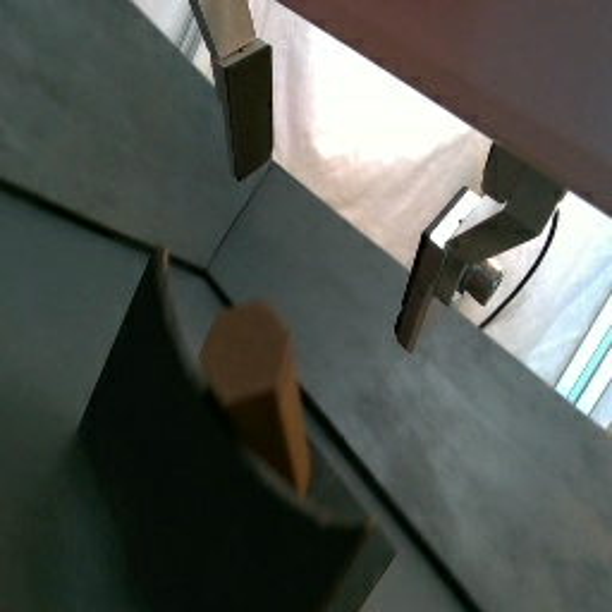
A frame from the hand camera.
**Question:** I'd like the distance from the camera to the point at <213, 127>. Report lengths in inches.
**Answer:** 19.7

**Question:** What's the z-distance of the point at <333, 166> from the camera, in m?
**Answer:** 0.652

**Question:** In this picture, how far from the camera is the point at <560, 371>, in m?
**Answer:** 0.448

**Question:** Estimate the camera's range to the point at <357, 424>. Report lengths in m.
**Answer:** 0.349

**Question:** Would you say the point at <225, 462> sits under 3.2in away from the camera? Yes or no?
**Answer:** No.

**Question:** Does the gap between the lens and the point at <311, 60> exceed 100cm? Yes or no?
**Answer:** No.

